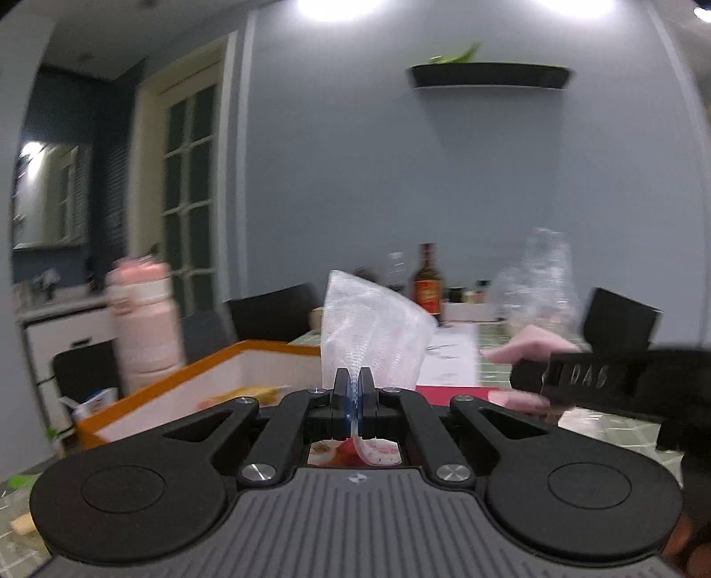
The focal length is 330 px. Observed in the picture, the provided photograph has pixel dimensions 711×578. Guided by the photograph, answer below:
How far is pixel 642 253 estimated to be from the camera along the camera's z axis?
0.882 metres

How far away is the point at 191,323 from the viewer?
609 millimetres

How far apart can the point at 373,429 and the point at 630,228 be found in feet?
4.250

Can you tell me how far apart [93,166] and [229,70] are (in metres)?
1.323

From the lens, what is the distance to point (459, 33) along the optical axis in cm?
93.5

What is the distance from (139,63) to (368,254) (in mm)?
2091

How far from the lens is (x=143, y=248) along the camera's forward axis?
1632 mm

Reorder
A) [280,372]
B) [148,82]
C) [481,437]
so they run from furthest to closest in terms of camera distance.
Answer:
[148,82] → [280,372] → [481,437]

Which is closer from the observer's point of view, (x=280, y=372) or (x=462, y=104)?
(x=280, y=372)

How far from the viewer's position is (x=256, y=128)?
4.079ft

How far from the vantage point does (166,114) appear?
5.150 feet

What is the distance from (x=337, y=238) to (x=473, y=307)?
544mm

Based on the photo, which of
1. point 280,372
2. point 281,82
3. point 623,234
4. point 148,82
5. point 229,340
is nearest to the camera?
point 280,372

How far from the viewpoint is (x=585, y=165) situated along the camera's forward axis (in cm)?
90.6

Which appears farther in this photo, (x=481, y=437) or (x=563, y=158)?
(x=563, y=158)

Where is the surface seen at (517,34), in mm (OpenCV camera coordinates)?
(621, -1023, 866)

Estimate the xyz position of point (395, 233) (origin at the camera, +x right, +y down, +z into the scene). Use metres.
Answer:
(0.134, -0.229, 1.145)

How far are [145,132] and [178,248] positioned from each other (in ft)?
2.591

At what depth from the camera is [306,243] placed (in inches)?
49.12

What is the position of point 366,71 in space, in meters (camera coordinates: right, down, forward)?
(0.035, -0.879, 1.072)

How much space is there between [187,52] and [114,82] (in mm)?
835

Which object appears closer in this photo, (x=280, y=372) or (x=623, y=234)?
(x=280, y=372)

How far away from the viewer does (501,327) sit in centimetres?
92.2
